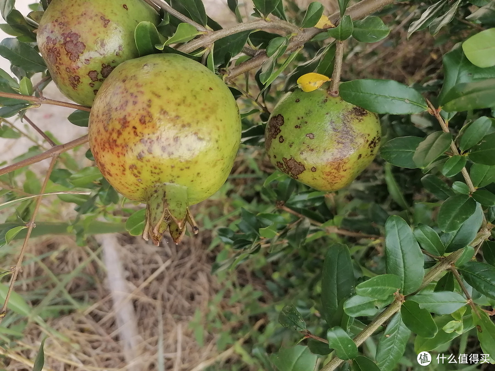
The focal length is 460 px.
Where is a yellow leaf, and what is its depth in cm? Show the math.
Position in the image: (311, 81)
Endpoints: (297, 84), (330, 79)
Span in the image = sqrt((330 - 297)**2 + (84 - 79)**2) = 33 px
Real span ~ 2.1 cm
Distance = focal length * real span / span in the image = 460 * 2.1 / 33 = 29.3 cm
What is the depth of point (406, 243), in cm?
26.4
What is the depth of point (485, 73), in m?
0.25
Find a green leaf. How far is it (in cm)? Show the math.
Position in the image: (383, 96)
Endpoints: (338, 88), (426, 104)
Span in the image = sqrt((426 - 338)**2 + (104 - 88)**2) = 89 px
Real span ~ 4.9 cm
Distance = focal length * real span / span in the image = 460 * 4.9 / 89 = 25.3 cm
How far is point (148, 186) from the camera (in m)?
0.24
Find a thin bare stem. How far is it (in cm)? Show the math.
Position in the image: (337, 68)
Endpoints: (334, 95), (340, 41)
Span in the image = sqrt((340 - 334)**2 + (95 - 41)**2) = 54 px
Real span ~ 3.4 cm
Distance = focal length * real span / span in the image = 460 * 3.4 / 54 = 29.0 cm
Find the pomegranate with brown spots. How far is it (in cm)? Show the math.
Position in the image: (165, 137)
Endpoints: (156, 55), (177, 242)
Span in the image = sqrt((177 - 156)**2 + (242 - 55)**2) = 188 px
Real span ~ 9.8 cm
Distance = focal length * real span / span in the image = 460 * 9.8 / 188 = 24.0 cm
